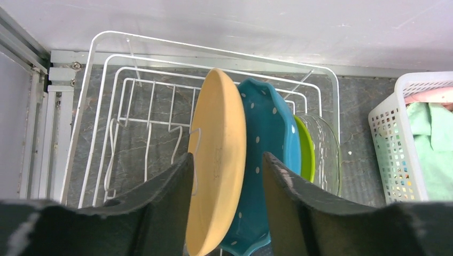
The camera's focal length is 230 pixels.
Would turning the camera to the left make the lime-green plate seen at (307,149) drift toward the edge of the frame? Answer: Yes.
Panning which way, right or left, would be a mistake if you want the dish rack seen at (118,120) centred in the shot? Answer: Right.
